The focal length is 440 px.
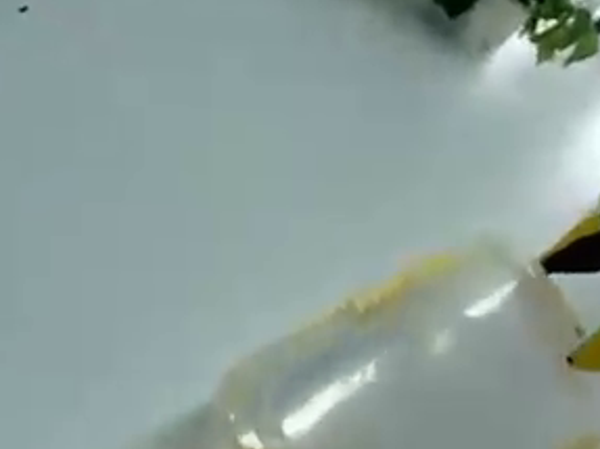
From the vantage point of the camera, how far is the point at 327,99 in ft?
1.168

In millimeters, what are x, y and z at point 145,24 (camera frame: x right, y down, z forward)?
(-131, -177, 338)

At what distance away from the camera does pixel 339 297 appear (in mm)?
242

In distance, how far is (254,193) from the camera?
264 millimetres

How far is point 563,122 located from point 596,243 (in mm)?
520

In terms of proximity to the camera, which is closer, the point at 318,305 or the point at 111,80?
the point at 318,305

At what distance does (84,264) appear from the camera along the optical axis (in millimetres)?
198

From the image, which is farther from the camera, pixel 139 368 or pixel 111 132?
pixel 111 132

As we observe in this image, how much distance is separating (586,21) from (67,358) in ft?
2.361

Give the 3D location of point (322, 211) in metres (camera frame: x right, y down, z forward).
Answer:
(0.014, -0.008, 0.275)

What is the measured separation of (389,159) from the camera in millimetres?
337

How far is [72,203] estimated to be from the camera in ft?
0.705

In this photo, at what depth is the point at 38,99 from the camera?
25.0 cm

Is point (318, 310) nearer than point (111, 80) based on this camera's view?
Yes

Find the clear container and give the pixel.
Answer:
[412,443]

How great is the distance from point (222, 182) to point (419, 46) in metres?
0.380

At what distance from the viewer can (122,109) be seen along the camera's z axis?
267 mm

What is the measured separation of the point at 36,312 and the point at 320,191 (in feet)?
0.600
